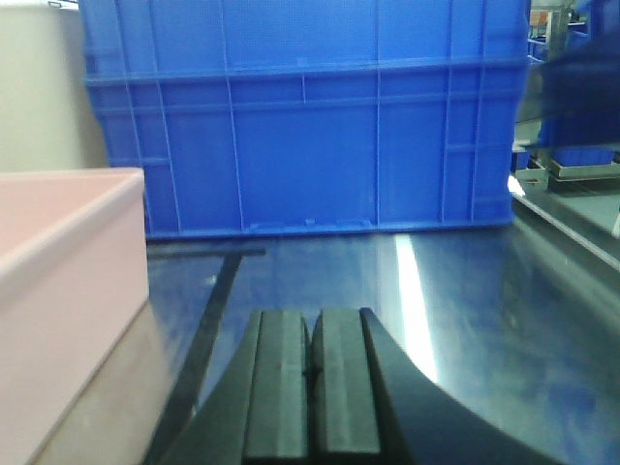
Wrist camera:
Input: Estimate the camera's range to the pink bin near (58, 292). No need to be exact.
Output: 251 millimeters or so.
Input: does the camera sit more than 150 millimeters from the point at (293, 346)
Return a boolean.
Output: false
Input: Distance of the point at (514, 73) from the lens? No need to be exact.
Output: That's 441 millimeters.
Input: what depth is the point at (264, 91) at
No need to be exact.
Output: The depth is 446 millimeters.
